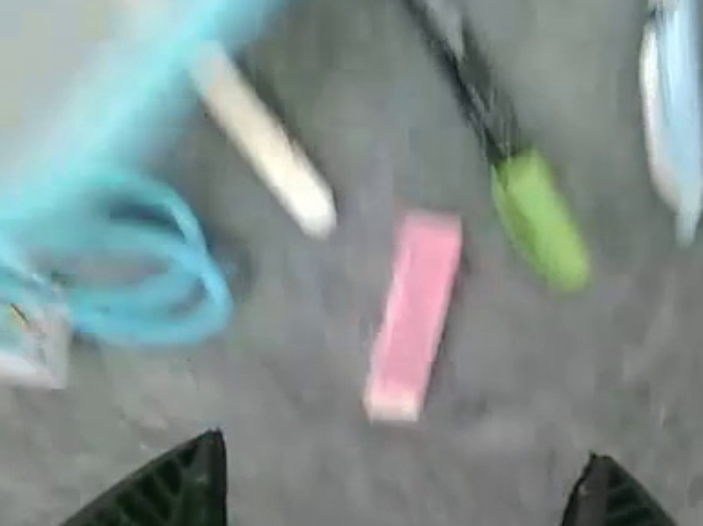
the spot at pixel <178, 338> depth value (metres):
0.242
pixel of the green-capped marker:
<486, 121>
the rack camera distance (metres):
Not found
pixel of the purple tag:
No purple tag visible
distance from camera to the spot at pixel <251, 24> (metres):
0.233
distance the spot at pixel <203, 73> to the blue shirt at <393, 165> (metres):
Not in the image
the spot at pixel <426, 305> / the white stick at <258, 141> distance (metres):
0.067
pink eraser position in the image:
<413, 315>
